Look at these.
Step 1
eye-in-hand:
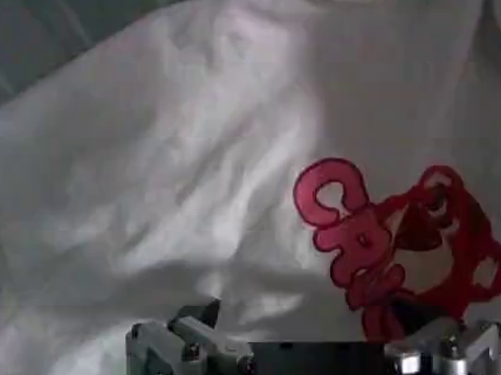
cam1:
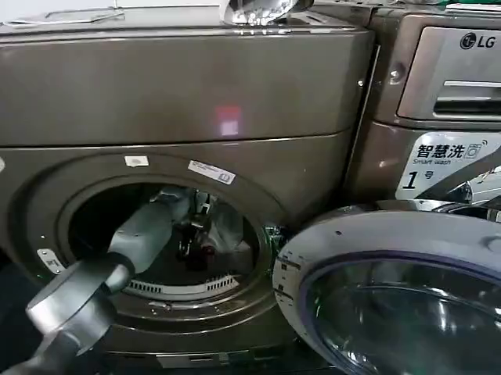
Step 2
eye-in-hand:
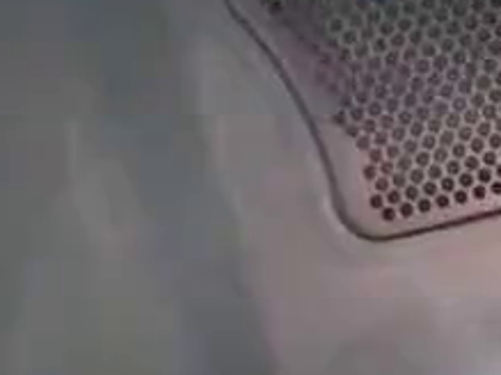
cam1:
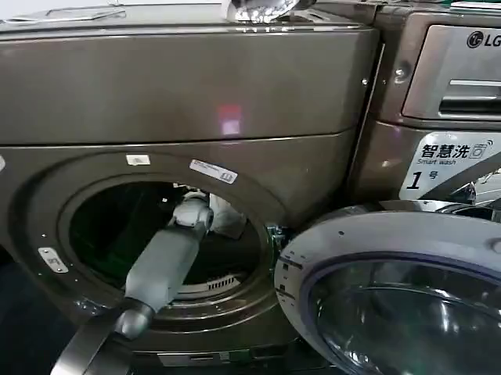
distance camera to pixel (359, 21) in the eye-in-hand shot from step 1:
352 mm
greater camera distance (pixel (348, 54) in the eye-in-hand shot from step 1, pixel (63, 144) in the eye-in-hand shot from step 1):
Pixel (63, 144) in the eye-in-hand shot from step 1
